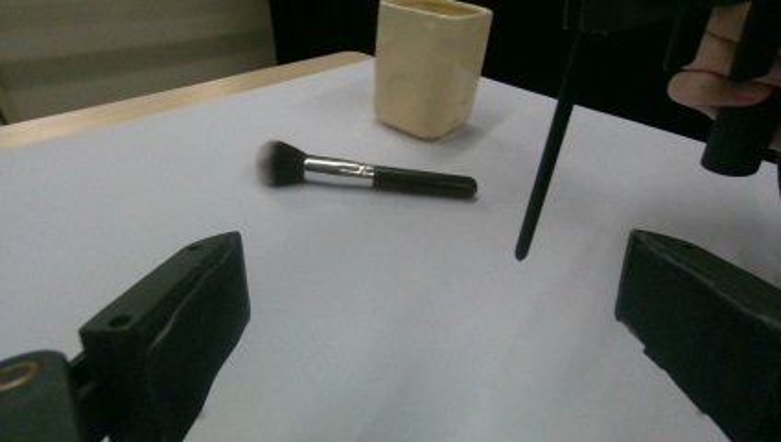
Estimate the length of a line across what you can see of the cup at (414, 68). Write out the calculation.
Physical size ≈ 9.4 cm
Edges: (376, 65), (479, 73)
Size in pixels = √((479 − 376)² + (73 − 65)²) = 103 px
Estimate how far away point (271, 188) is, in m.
0.294
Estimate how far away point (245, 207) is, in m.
0.273
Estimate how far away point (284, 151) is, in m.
0.288
